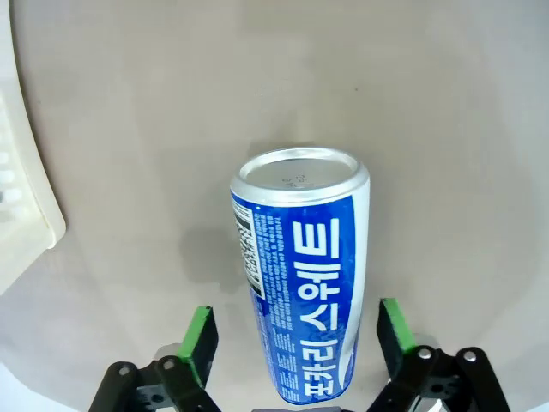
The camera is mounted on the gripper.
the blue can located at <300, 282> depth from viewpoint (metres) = 0.11
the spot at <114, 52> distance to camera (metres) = 0.12
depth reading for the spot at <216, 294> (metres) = 0.18
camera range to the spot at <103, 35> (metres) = 0.11
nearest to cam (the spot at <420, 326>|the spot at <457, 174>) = spot at <457, 174>
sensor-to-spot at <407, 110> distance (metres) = 0.11
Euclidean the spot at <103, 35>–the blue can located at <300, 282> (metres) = 0.14
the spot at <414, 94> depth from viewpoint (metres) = 0.11
